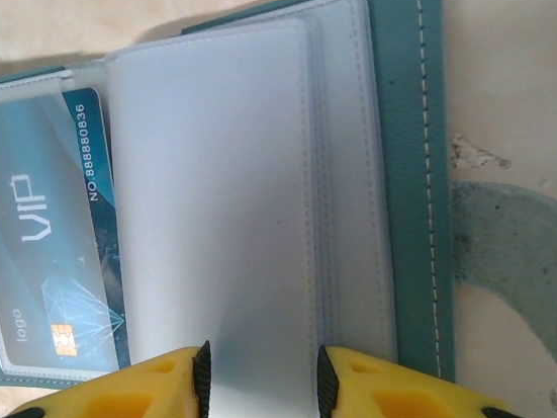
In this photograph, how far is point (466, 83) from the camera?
79mm

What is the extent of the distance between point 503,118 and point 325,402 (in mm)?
67

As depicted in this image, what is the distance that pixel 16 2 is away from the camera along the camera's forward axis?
0.415ft

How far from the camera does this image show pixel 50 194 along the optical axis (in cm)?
11.3

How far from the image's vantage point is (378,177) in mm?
82

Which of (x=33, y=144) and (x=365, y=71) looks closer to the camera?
(x=365, y=71)

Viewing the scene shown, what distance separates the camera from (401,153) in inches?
3.15

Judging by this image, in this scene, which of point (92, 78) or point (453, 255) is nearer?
point (453, 255)

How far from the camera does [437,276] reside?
0.08 metres

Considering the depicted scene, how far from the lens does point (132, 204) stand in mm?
98

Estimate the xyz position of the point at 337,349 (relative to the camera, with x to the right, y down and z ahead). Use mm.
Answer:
(13, 30, 86)

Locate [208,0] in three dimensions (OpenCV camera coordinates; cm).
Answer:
(-1.7, -5.2, 9.9)

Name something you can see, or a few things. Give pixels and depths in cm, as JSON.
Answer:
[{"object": "blue VIP card", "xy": [49, 252], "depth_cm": 11.7}, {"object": "card holder", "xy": [407, 171], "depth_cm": 8.0}]

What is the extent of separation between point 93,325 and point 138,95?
0.07 metres

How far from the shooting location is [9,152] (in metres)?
0.12

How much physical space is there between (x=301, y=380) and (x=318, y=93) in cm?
6.3
